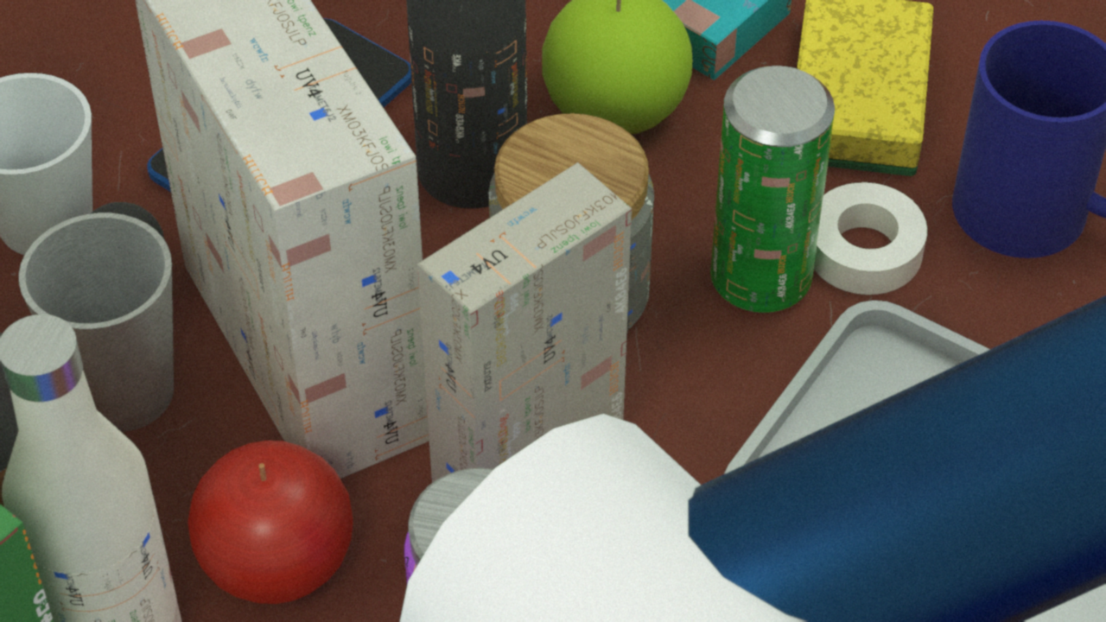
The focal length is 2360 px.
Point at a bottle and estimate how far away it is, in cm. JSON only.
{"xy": [79, 487], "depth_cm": 95.2}
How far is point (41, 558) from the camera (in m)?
0.978
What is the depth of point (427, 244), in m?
1.248
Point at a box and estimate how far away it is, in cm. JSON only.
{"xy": [526, 323], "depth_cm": 103.0}
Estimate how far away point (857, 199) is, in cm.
124.3
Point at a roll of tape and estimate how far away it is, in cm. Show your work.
Pixel: (865, 263)
Opposite edges: (818, 232), (923, 246)
Size in pixels = √((923 - 818)² + (246 - 232)²) = 106 px
Real size ≈ 5.5 cm
Distance from the camera = focal length × real size / size in pixels = 2360 × 5.5 / 106 = 122.5 cm
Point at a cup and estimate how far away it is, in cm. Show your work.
Pixel: (106, 288)
Opposite edges: (61, 223), (173, 388)
Size in pixels = √((173 - 61)² + (388 - 223)²) = 199 px
Real size ≈ 10.0 cm
Distance from the camera = focal length × real size / size in pixels = 2360 × 10.0 / 199 = 118.6 cm
